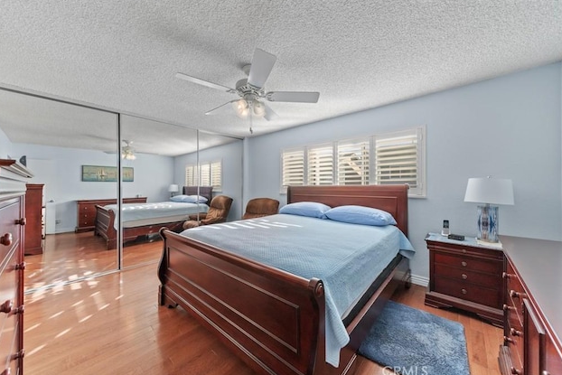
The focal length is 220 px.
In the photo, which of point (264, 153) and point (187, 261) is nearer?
point (187, 261)

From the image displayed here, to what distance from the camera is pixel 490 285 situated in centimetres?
212

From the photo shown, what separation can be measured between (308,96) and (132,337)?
2640mm

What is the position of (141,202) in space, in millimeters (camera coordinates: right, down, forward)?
(-2388, 263, 3794)

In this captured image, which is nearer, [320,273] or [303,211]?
[320,273]

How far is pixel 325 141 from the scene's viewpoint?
386cm

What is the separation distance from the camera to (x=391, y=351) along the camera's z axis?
175 centimetres

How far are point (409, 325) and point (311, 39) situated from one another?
8.64 feet

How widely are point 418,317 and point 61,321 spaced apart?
3396 millimetres

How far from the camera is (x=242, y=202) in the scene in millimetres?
5162

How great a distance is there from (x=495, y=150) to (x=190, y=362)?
11.5 ft

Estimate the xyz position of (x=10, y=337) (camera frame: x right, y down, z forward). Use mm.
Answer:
(-1184, 656, 968)

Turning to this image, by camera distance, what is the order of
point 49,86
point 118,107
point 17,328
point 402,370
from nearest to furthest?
point 17,328 < point 402,370 < point 49,86 < point 118,107

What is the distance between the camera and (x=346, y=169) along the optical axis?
3.61 m

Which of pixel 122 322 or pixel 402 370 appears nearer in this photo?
pixel 402 370

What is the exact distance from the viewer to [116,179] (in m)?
3.36

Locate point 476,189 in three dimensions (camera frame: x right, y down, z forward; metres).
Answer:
(1.90, 0.02, 2.19)

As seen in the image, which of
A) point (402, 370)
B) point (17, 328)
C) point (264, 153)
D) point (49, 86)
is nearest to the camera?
point (17, 328)

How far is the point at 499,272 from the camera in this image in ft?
6.78

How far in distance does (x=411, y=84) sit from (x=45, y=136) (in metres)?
4.82

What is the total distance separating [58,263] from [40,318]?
136 cm

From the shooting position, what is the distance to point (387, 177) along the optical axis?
3.18 meters

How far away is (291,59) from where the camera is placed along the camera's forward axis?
2.06m
